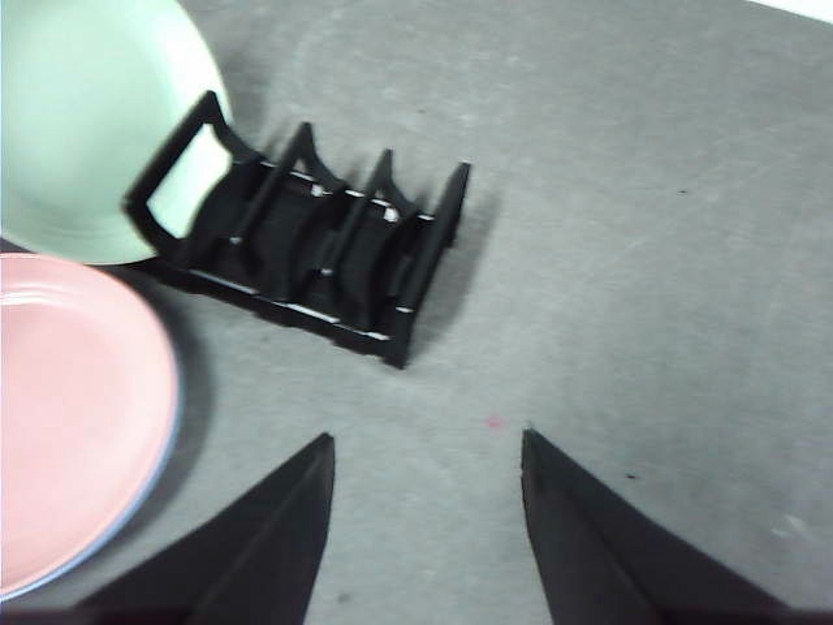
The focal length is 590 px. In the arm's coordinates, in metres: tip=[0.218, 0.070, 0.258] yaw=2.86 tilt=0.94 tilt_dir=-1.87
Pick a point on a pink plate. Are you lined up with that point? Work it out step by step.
Pink plate: pixel (87, 391)
Spot straight below the gripper: (411, 599)
Offset right in the image ≈ -0.199 m
Offset up in the image ≈ 0.109 m
Image right, in the arm's axes = (cos(yaw), sin(yaw)) = (cos(2.86), sin(2.86)) = (-0.961, 0.278)
Image up, in the arm's axes = (-sin(yaw), cos(yaw)) = (-0.278, -0.961)
Move = offset right × image right + offset up × image up = -0.199 × (-0.961, 0.278) + 0.109 × (-0.278, -0.961) = (0.161, -0.160) m
New position = tip + move = (0.218, 0.070) + (0.161, -0.160) = (0.379, -0.090) m
Length of the move = √(0.161² + (-0.160)²) = 0.227 m
Lined up (within 0.02 m)? 0.227 ≥ 0.02, so no
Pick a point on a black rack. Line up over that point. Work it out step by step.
Black rack: pixel (281, 240)
Spot straight below the gripper: (411, 599)
Offset right in the image ≈ -0.096 m
Offset up in the image ≈ 0.217 m
Image right, in the arm's axes = (cos(yaw), sin(yaw)) = (cos(2.86), sin(2.86)) = (-0.961, 0.278)
Image up, in the arm's axes = (-sin(yaw), cos(yaw)) = (-0.278, -0.961)
Move = offset right × image right + offset up × image up = -0.096 × (-0.961, 0.278) + 0.217 × (-0.278, -0.961) = (0.032, -0.235) m
New position = tip + move = (0.218, 0.070) + (0.032, -0.235) = (0.250, -0.165) m
Length of the move = √(0.032² + (-0.235)²) = 0.237 m
Lined up before moving (within 0.02 m)? 0.237 ≥ 0.02, so no
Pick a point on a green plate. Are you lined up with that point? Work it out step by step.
Green plate: pixel (102, 74)
Spot straight below the gripper: (411, 599)
Offset right in the image ≈ -0.213 m
Offset up in the image ≈ 0.296 m
Image right, in the arm's axes = (cos(yaw), sin(yaw)) = (cos(2.86), sin(2.86)) = (-0.961, 0.278)
Image up, in the arm's axes = (-sin(yaw), cos(yaw)) = (-0.278, -0.961)
Move = offset right × image right + offset up × image up = -0.213 × (-0.961, 0.278) + 0.296 × (-0.278, -0.961) = (0.122, -0.344) m
New position = tip + move = (0.218, 0.070) + (0.122, -0.344) = (0.340, -0.274) m
Length of the move = √(0.122² + (-0.344)²) = 0.365 m
Lined up (within 0.02 m)? 0.365 ≥ 0.02, so no
